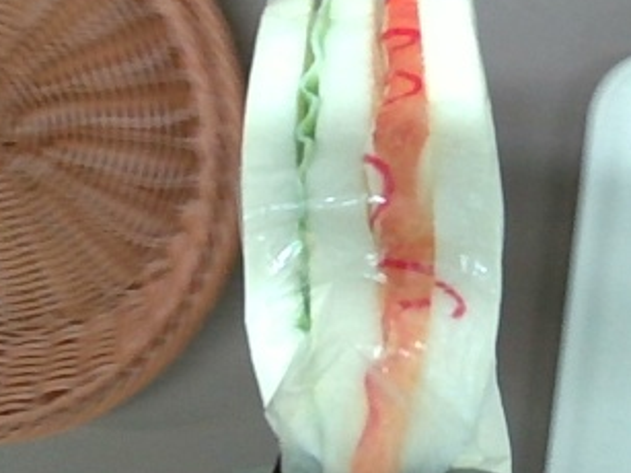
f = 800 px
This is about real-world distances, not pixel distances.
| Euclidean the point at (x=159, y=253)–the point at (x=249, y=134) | 0.266 m |
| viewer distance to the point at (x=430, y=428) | 0.125 m |
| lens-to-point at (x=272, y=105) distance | 0.151 m |
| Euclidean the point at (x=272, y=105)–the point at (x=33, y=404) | 0.298 m |
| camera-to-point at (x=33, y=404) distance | 0.403 m |
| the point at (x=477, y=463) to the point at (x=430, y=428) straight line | 0.011 m |
